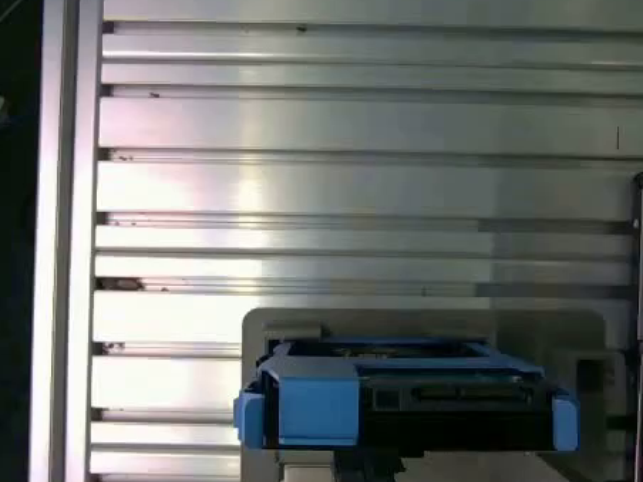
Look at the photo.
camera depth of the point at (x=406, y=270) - 34.8 centimetres
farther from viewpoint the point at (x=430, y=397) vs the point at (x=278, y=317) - the point at (x=278, y=317)
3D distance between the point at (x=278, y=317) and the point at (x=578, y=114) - 22.6 centimetres
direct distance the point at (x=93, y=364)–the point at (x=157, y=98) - 16.9 centimetres
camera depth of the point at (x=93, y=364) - 34.4 centimetres
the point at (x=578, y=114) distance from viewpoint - 35.3 centimetres
